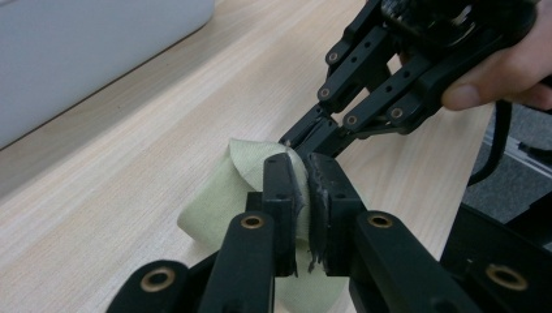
Question: I need to know which is nearer the camera, the spot at pixel column 426, row 137 or the spot at pixel column 527, row 145.
Answer: The spot at pixel column 426, row 137.

Question: I need to know which is nearer the camera, the spot at pixel column 258, row 88 or the spot at pixel column 61, row 102.
Answer: The spot at pixel column 61, row 102.

Question: I need to know which is nearer the camera, the spot at pixel column 141, row 56 or the spot at pixel column 82, row 240.
Answer: The spot at pixel column 82, row 240.

Question: Say the depth of the spot at pixel column 412, row 153. (Unit: centimeters)
Answer: 21.0 cm.

Question: Give the 3D distance separating the spot at pixel column 527, row 145 and the spot at pixel column 426, row 137. (Unit: centimeters)
Answer: 126.2 cm.

